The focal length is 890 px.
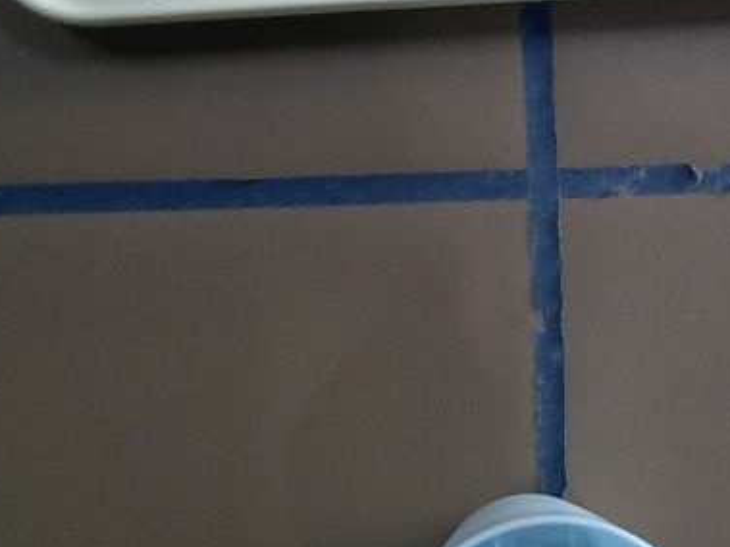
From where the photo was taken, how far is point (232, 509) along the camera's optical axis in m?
0.286

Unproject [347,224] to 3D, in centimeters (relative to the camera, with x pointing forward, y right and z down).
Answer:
(28.8, -0.5, -1.6)

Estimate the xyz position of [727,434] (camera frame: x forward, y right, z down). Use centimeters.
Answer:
(27.1, 11.4, 5.1)

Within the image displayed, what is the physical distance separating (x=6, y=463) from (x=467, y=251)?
0.526ft

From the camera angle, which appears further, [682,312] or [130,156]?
[130,156]

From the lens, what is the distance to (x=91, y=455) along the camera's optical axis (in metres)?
0.292

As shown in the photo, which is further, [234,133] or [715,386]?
[234,133]

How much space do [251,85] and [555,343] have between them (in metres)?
0.128

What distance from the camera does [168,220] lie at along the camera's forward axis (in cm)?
29.4

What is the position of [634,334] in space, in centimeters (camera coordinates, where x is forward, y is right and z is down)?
(27.6, 8.6, 1.9)

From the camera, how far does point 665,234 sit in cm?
27.7

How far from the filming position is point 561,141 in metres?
0.282

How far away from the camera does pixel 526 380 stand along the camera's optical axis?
279mm

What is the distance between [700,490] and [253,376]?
146 mm

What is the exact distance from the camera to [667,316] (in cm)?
27.5

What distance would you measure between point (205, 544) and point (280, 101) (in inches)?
5.62

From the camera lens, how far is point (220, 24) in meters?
0.296

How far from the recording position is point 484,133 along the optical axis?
28.5cm

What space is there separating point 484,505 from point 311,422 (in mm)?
61

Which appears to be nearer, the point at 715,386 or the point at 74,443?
the point at 715,386

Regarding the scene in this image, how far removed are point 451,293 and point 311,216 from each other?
51 mm
